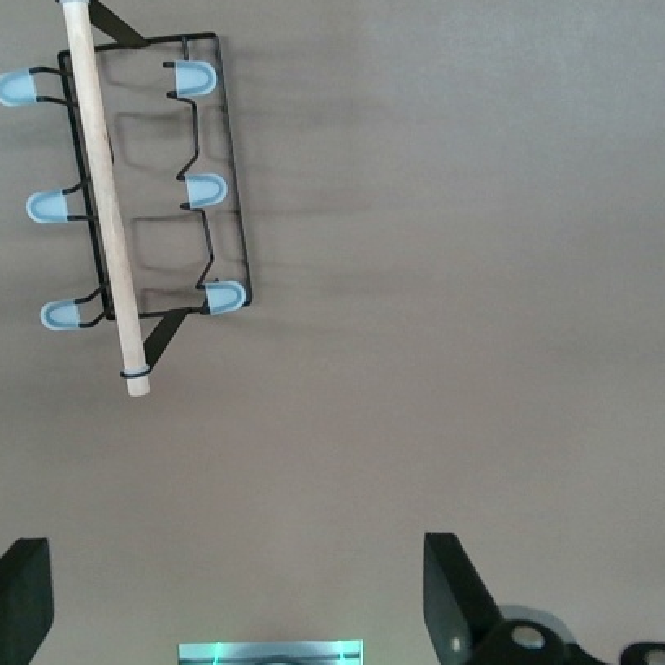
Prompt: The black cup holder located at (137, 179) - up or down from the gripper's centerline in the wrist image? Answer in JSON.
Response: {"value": "up"}

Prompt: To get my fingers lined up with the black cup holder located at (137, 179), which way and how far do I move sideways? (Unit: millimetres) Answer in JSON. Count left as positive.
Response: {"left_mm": 112}

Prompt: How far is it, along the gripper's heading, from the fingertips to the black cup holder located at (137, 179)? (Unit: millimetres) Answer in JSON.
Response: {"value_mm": 386}

